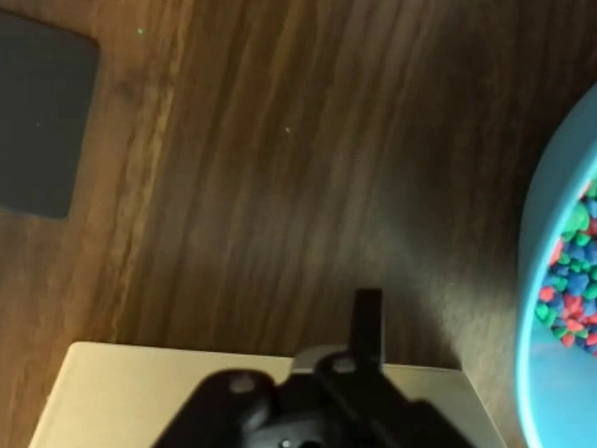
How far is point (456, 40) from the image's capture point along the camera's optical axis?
6.87 inches

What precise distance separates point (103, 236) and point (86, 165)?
22mm

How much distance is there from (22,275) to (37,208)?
2.3 cm

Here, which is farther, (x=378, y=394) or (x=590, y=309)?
(x=590, y=309)

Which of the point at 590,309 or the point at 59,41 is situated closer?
the point at 59,41

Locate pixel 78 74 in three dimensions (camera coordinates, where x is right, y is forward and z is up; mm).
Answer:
(-54, 169, 37)

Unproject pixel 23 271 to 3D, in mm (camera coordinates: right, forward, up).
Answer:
(-77, 194, -14)

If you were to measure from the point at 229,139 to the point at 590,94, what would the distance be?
0.343 feet

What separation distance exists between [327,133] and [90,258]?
7.7 centimetres

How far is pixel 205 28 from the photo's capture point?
0.168 meters

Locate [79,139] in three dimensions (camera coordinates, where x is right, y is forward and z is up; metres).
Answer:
(-0.056, 0.176, 0.022)

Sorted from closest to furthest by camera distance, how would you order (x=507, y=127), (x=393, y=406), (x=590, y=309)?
(x=393, y=406) → (x=507, y=127) → (x=590, y=309)

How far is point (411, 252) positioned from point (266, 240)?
0.152 feet

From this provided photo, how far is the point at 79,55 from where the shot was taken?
167 mm

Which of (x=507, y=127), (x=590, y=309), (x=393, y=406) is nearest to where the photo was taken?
(x=393, y=406)

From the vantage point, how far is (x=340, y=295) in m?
0.206

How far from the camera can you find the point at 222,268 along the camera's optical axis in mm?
198

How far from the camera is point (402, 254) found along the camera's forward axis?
202mm

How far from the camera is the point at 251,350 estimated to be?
212 mm

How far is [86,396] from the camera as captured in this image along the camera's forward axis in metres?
0.185

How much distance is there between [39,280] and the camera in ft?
0.640

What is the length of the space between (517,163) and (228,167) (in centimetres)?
8.8

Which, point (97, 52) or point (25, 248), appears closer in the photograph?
point (97, 52)
